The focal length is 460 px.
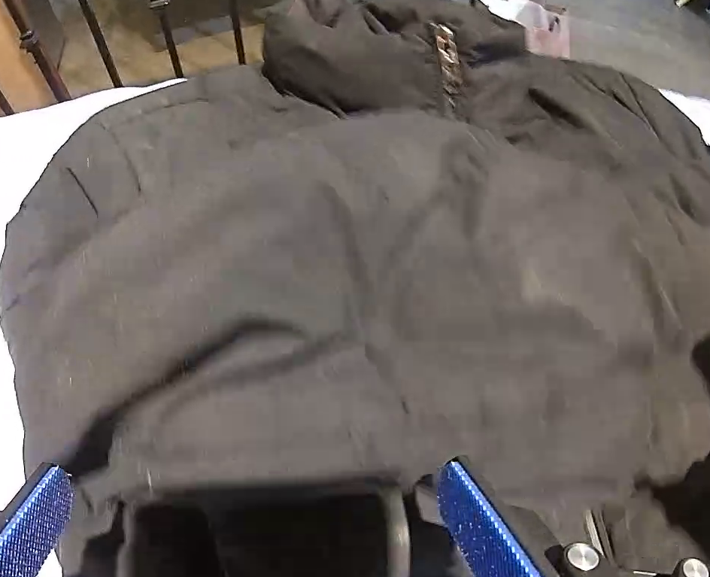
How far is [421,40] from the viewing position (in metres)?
0.243

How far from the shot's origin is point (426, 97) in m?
0.249

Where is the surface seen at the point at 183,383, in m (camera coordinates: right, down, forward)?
(-0.059, 0.033, 0.149)

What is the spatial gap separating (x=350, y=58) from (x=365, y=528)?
23.0cm

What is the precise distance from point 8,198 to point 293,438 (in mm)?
252

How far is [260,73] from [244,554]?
0.260 metres

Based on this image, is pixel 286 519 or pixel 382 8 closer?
pixel 286 519

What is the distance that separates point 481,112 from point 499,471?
19.9 centimetres

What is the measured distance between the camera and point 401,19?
0.822 ft

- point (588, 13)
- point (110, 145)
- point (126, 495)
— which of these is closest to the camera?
point (126, 495)

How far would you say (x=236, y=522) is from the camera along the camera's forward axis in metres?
0.135

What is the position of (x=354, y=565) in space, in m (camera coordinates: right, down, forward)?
(0.004, 0.090, 0.133)

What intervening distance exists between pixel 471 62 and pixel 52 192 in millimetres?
252

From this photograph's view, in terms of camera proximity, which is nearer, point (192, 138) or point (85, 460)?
point (85, 460)

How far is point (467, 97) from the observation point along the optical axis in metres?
0.255

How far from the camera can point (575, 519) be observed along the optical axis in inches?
6.02

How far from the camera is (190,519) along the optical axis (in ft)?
0.446

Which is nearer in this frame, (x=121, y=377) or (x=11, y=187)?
(x=121, y=377)

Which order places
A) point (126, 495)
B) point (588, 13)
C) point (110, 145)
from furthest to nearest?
1. point (588, 13)
2. point (110, 145)
3. point (126, 495)

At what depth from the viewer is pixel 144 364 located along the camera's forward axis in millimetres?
144

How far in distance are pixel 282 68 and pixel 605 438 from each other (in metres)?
0.254

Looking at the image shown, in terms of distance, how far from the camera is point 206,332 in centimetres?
15.3

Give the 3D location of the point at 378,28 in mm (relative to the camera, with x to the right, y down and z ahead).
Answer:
(22, -156, 248)
